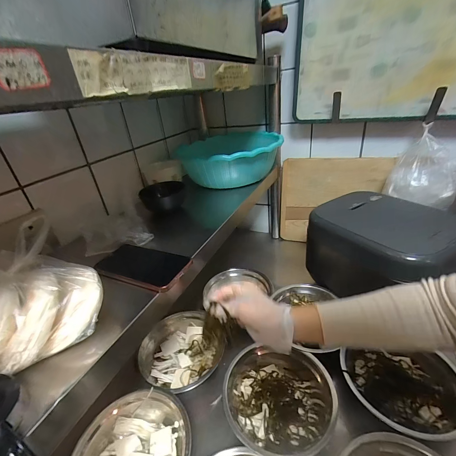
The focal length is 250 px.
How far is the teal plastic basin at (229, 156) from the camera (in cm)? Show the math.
Edge pixels: (177, 159), (282, 135)
Actual span ≈ 31.0 cm
Apparent span = √((282 − 177)² + (159 − 135)²) = 108 px
Distance from the camera = focal length × actual span / apparent span = 250 × 31.0 / 108 = 71.8 cm
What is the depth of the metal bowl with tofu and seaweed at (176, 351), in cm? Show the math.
Edge pixels: (138, 351), (224, 351)
Actual span ≈ 19.1 cm
Apparent span = 224 − 138 = 86 px
Distance from the camera = focal length × actual span / apparent span = 250 × 19.1 / 86 = 55.5 cm
